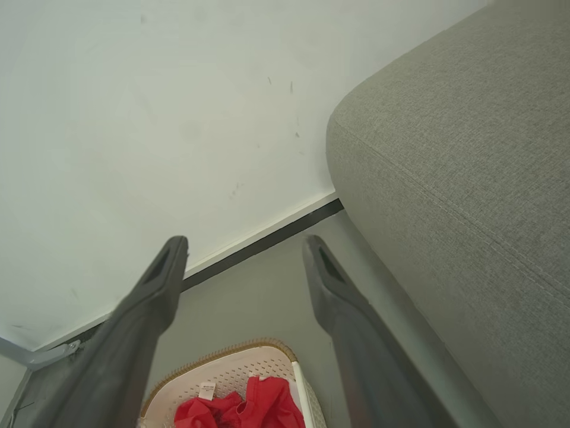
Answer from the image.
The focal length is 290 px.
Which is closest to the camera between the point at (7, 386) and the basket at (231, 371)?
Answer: The basket at (231, 371).
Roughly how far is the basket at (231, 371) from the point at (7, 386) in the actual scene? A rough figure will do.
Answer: Roughly 77 centimeters.
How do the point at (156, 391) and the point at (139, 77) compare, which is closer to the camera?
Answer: The point at (156, 391).
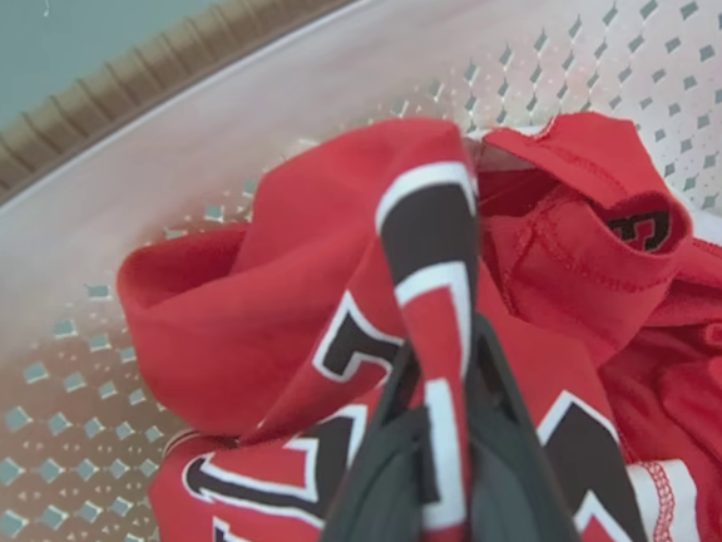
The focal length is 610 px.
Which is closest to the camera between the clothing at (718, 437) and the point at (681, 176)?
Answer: The clothing at (718, 437).
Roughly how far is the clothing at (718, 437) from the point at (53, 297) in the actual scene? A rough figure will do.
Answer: Roughly 19 centimeters.
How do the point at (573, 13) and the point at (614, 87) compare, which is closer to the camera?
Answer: The point at (573, 13).
